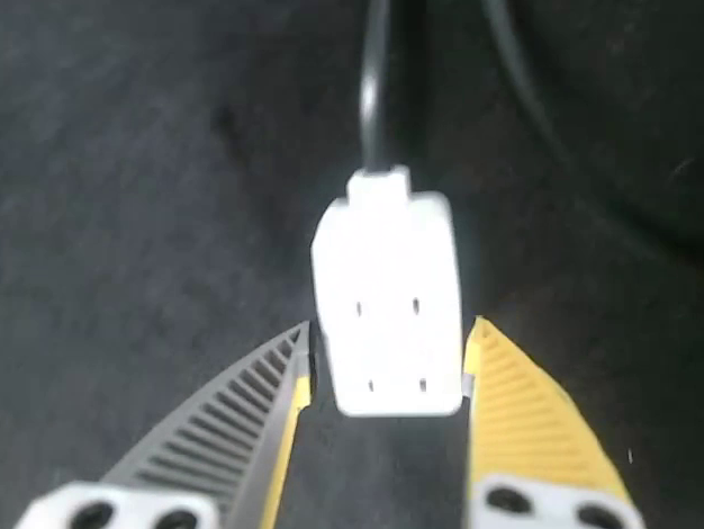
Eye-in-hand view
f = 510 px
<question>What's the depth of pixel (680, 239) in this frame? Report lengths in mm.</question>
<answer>Roughly 128 mm</answer>
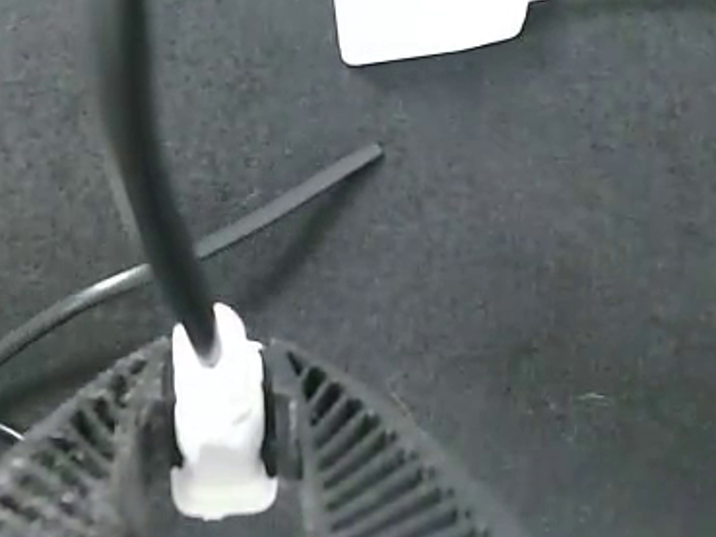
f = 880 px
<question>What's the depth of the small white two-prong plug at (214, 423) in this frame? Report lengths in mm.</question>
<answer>Roughly 118 mm</answer>
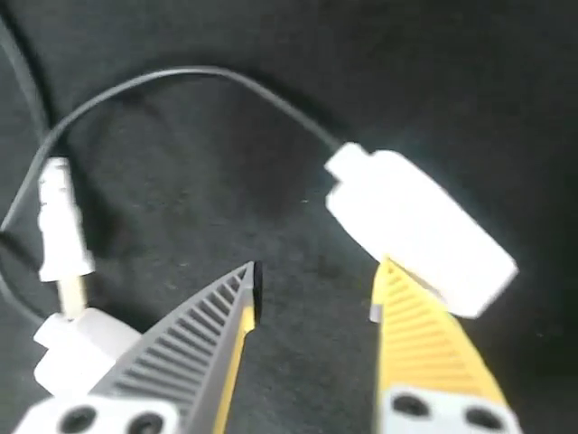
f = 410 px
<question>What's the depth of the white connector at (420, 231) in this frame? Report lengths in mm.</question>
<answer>Roughly 123 mm</answer>
